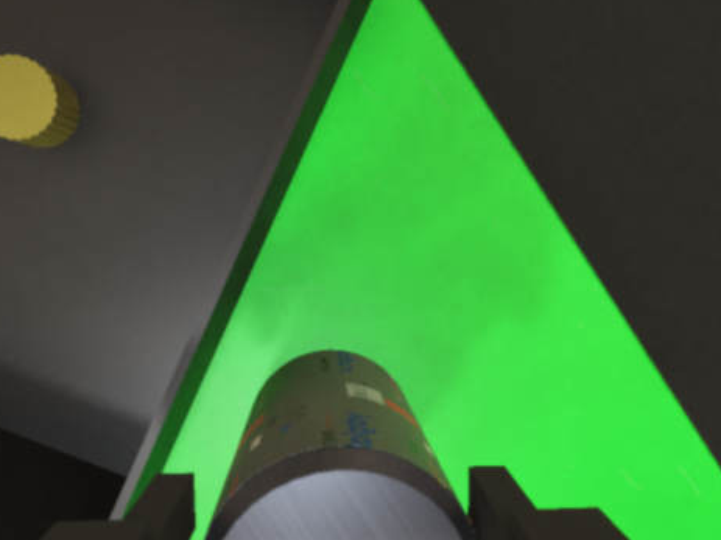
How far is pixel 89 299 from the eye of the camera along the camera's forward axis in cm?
21.5

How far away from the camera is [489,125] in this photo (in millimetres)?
227

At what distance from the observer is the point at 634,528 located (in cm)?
25.0

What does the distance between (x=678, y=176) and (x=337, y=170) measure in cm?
88.1

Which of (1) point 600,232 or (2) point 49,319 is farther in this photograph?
(1) point 600,232

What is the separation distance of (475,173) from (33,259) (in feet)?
0.64

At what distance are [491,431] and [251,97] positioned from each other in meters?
0.19

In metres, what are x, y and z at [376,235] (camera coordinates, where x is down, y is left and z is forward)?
(-0.015, -0.007, 0.227)

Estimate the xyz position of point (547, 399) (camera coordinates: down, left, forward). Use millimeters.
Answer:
(62, -89, 240)

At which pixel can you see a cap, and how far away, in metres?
(24, 101), 0.189 metres

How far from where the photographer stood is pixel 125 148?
0.21 m

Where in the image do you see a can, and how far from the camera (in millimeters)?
[337,483], 121 millimeters

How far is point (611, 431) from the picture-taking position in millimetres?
245

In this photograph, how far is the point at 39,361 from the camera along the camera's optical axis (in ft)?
0.71

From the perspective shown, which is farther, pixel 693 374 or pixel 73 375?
pixel 693 374

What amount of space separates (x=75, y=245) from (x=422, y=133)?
158mm

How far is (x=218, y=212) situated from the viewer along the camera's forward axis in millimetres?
217

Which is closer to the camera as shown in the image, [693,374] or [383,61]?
[383,61]

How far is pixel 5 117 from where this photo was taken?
0.621 feet
